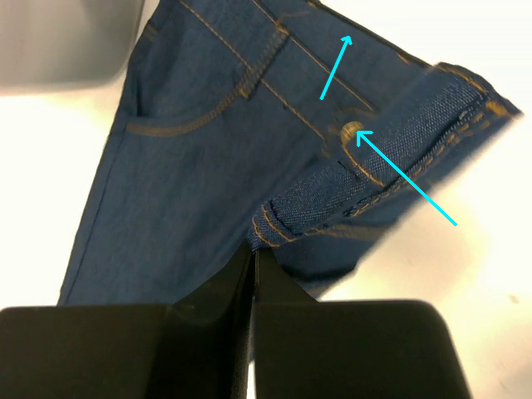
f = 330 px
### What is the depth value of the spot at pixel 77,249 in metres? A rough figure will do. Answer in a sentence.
The spot at pixel 77,249 appears at a camera distance of 0.41 meters.

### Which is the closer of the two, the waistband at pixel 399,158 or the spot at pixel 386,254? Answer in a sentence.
Of the two, the waistband at pixel 399,158 and the spot at pixel 386,254, the one nearest the camera is the waistband at pixel 399,158.

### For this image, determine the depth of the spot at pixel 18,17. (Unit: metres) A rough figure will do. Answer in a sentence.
The estimated depth of the spot at pixel 18,17 from the camera is 0.19 meters.

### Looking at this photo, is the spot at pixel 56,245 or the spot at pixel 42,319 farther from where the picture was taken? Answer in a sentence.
Of the two, the spot at pixel 56,245 and the spot at pixel 42,319, the farther is the spot at pixel 56,245.

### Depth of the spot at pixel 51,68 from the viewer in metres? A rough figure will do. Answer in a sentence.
Measured from the camera, the spot at pixel 51,68 is 0.23 meters away.

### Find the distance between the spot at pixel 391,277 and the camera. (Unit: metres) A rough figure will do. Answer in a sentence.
From the viewpoint of this photo, the spot at pixel 391,277 is 0.27 meters away.

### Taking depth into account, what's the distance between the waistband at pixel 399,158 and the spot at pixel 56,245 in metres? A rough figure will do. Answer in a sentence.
The Euclidean distance from the waistband at pixel 399,158 to the spot at pixel 56,245 measures 0.47 meters.

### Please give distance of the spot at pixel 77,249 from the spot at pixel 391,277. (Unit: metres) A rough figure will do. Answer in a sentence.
The distance of the spot at pixel 77,249 from the spot at pixel 391,277 is about 0.37 meters.

